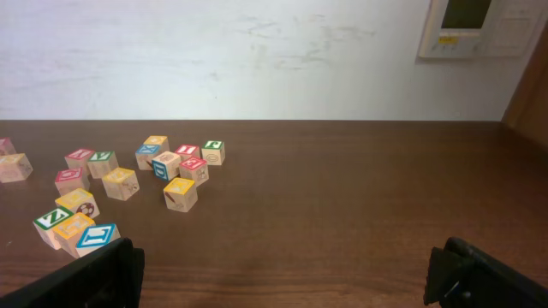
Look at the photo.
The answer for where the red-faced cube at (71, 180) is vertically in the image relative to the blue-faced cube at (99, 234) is up.
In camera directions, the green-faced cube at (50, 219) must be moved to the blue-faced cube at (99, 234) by 0.066 metres to the right, 0.012 metres down and 0.017 metres back.
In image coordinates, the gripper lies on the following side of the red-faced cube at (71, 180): right.
